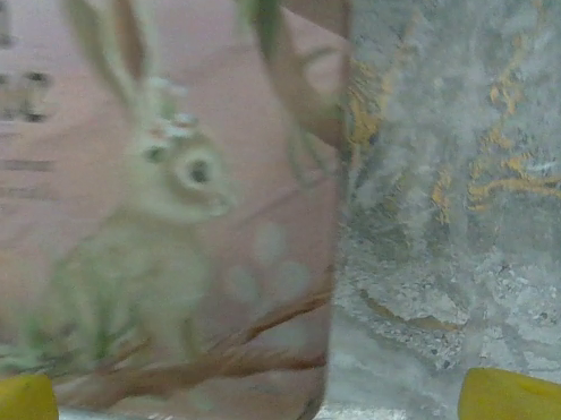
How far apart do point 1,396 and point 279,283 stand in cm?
5.6

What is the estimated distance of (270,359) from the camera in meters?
0.094

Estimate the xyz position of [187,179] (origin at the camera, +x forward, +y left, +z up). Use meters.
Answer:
(0.090, 0.019, 0.006)

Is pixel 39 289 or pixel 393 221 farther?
pixel 393 221

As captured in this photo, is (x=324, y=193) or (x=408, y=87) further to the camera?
(x=408, y=87)

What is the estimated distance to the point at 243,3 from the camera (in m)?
0.085

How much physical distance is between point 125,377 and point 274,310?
1.53 inches

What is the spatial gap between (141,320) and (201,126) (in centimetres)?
4.4

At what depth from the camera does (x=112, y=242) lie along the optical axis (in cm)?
9.4

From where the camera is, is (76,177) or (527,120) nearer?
(76,177)

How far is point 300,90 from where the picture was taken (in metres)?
0.085

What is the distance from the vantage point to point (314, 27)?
0.274 ft

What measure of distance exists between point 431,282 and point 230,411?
0.101m

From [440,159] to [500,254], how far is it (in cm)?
4.1

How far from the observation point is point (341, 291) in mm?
175

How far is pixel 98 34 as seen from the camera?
8.9cm

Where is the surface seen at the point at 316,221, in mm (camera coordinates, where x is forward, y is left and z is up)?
(88, -7, -2)

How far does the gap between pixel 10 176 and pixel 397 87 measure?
12.8 cm

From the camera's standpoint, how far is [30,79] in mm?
92

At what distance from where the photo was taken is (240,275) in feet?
0.298

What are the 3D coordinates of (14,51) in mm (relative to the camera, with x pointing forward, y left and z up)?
(92, 57, 34)
